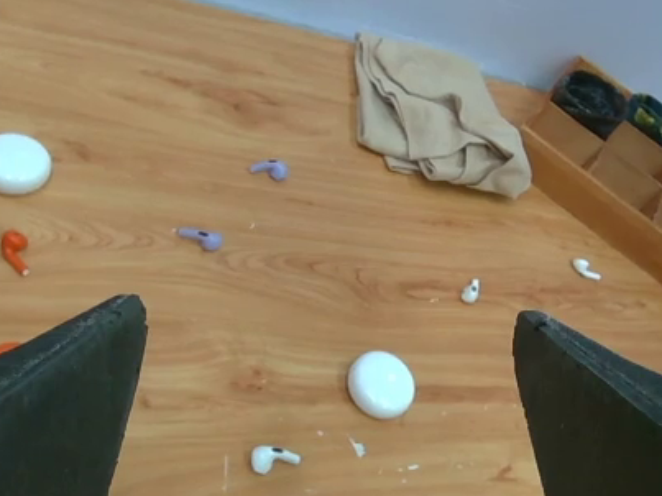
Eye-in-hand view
The distance between the camera and pixel (296, 74) comes out to 66.4 centimeters.
As for pixel (288, 168) and pixel (620, 97), the farther away is pixel (620, 97).
The camera sees pixel (593, 68) at a depth of 86.3 centimeters.
The distance between the camera and pixel (283, 117) comes out to 61.4 centimeters.
The depth of pixel (73, 482) is 11.2 centimeters.
Straight-line distance, pixel (593, 68) to pixel (296, 74): 44.4 centimeters.
